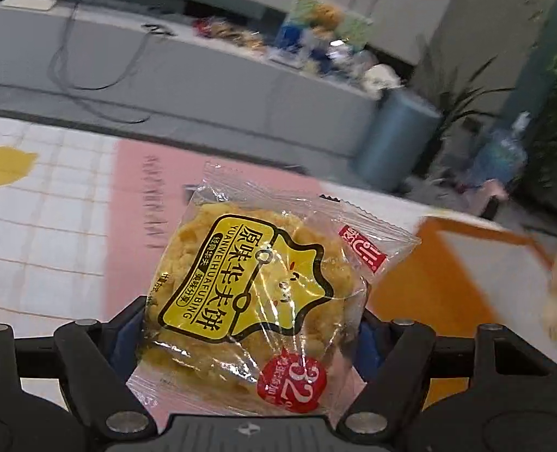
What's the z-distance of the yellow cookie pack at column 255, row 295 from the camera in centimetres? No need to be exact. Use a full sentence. From the lens, the yellow cookie pack at column 255, row 295 is about 12 centimeters away.
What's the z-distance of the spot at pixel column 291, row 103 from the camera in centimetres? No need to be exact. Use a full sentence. From the lens, the spot at pixel column 291, row 103 is about 155 centimeters away.
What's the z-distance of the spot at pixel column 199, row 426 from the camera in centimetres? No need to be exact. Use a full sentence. From the lens, the spot at pixel column 199, row 426 is about 6 centimeters away.
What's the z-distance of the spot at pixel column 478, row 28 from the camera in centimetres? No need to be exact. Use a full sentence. From the lens, the spot at pixel column 478, row 28 is about 179 centimeters away.
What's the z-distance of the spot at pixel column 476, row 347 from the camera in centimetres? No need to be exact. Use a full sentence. From the lens, the spot at pixel column 476, row 347 is about 8 centimeters away.
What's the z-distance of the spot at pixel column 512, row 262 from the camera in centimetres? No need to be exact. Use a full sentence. From the lens, the spot at pixel column 512, row 262 is about 46 centimeters away.
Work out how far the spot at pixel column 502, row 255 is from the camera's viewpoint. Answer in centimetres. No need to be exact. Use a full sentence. The spot at pixel column 502, row 255 sits 45 centimeters from the camera.
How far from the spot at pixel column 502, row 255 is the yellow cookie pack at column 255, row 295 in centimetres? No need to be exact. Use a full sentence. The vector from the yellow cookie pack at column 255, row 295 to the spot at pixel column 502, row 255 has a length of 43 centimeters.
